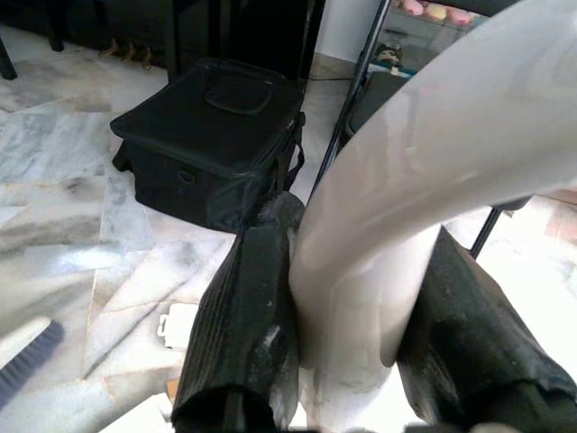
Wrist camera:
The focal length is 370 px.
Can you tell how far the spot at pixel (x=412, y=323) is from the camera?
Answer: 0.062 metres.
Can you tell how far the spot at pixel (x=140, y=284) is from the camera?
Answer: 0.815 metres.
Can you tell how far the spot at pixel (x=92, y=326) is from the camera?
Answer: 0.742 metres.
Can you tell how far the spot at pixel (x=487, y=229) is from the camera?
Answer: 0.817 metres.
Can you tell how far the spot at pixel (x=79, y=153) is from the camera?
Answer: 1.045 metres.
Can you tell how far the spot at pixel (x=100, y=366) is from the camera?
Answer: 0.696 metres.
